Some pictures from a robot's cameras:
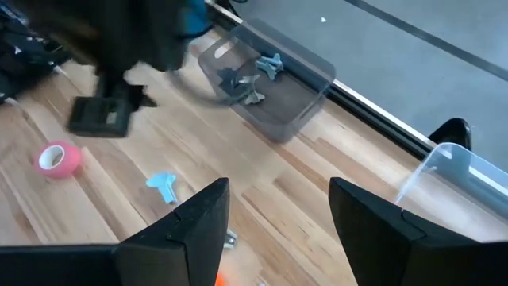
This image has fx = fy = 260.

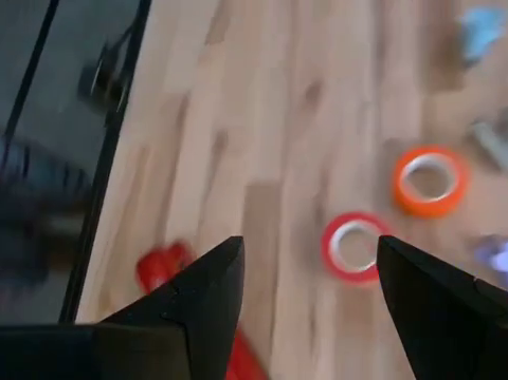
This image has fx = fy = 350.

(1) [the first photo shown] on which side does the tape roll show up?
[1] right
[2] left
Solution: 2
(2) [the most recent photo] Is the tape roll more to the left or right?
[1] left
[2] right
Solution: 2
